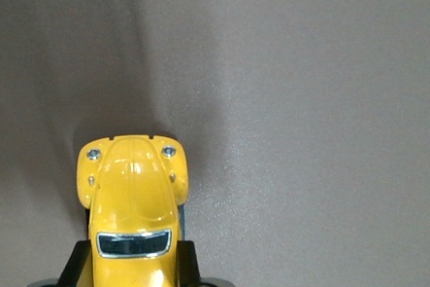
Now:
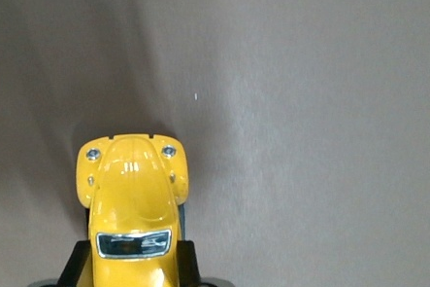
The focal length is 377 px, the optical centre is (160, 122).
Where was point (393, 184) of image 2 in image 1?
[376, 284]
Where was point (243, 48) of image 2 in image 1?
[253, 164]
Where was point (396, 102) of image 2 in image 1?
[383, 216]
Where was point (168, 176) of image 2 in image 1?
moved
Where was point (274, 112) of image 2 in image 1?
[276, 219]
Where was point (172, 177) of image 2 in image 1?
moved
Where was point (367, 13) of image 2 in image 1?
[363, 140]
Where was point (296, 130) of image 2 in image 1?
[294, 236]
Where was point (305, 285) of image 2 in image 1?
out of view
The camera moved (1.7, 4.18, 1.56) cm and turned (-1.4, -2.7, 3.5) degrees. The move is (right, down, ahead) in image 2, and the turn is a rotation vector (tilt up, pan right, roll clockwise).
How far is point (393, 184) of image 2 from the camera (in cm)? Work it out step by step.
In image 1: (376, 284)
Lens distortion: small
With the camera's turn undone = (376, 284) rotated by (1.4, 2.7, -3.5) degrees = (407, 264)
Parallax in y = 264 − 184 = 80 px
Pixels from centre = 264 − 122 = 142 px
Depth = (focal length × move down − pixels from centre × move ahead) / parallax = (377 × 4.18 − 142 × 1.56) / 80 = (1575.86 − 221.52) / 80 = 1354.34 / 80 = 16.9 cm
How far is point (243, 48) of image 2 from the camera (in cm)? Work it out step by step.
In image 1: (253, 164)
Lens distortion: small
With the camera's turn undone = (253, 164) rotated by (1.4, 2.7, -3.5) degrees = (274, 149)
Parallax in y = 149 − 48 = 101 px
Pixels from centre = 149 − 122 = 27 px
Depth = (focal length × move down − pixels from centre × move ahead) / parallax = (377 × 4.18 − 27 × 1.56) / 101 = (1575.86 − 42.12) / 101 = 1533.74 / 101 = 15.2 cm
